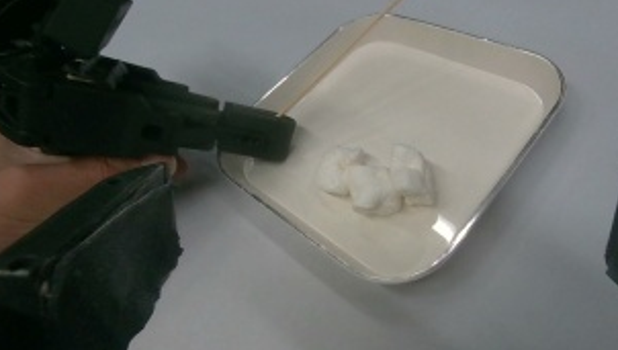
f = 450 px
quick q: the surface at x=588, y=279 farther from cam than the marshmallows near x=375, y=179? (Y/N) N
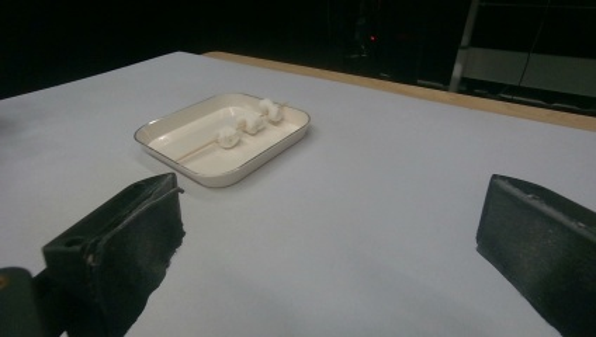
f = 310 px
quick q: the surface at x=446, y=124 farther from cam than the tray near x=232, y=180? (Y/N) Y
